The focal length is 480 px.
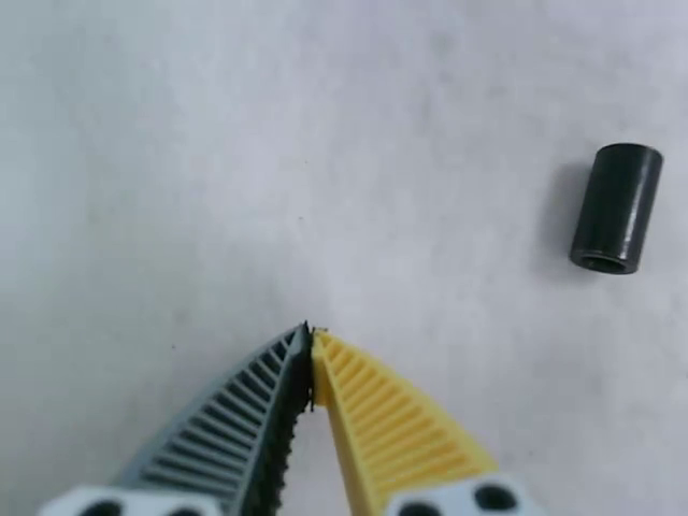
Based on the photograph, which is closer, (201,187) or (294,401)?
(294,401)

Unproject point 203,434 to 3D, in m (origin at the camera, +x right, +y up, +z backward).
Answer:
(-0.025, -0.031, -0.086)

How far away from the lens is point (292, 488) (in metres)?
0.139

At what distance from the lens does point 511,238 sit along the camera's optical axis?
150mm

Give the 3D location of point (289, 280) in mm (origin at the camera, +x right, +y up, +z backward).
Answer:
(-17, -6, -150)

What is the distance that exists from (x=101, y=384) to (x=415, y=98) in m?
0.133

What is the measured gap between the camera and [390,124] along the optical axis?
15.7 centimetres

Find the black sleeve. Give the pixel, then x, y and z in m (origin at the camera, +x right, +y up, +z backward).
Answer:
(615,209), at (0.075, 0.014, -0.135)

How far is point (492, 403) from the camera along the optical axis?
14.2cm

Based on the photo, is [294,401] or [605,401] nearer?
[294,401]

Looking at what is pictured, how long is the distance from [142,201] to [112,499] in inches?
4.15

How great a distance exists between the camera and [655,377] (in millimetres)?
142

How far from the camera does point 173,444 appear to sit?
0.084 meters

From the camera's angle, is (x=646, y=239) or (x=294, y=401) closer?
(x=294, y=401)

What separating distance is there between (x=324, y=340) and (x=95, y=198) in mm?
94

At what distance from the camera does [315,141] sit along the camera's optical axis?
157 millimetres

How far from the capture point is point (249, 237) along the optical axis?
0.501 ft

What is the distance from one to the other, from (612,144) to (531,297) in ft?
0.162
